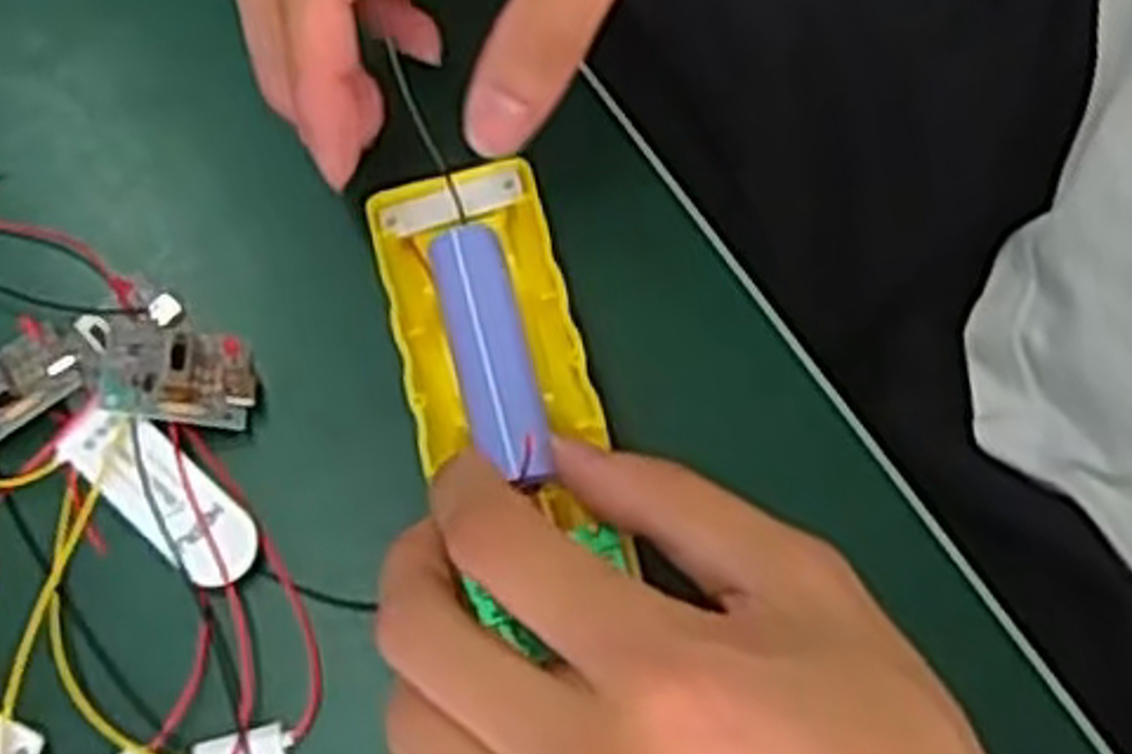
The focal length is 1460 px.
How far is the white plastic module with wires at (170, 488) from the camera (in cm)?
34.8
